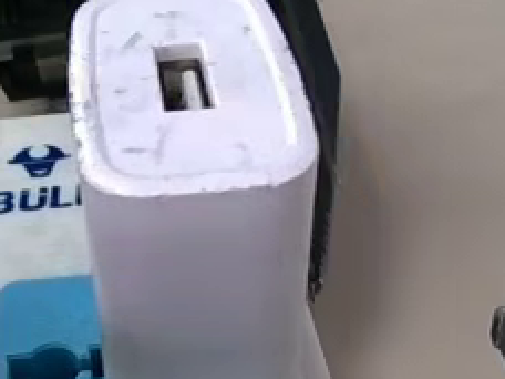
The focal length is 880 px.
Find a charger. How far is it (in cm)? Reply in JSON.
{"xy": [191, 231], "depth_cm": 9.0}
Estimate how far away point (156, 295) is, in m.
0.10
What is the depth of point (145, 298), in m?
0.10
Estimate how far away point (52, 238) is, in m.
0.14
